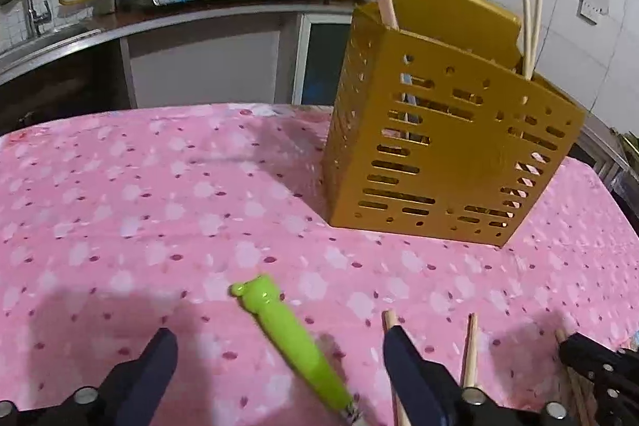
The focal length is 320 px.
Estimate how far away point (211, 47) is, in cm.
84.1
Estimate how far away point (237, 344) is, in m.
0.151
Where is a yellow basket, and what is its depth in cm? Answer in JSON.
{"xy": [444, 144], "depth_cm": 15.3}
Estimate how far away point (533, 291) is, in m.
0.186
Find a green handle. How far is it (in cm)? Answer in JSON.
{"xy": [259, 294], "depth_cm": 15.8}
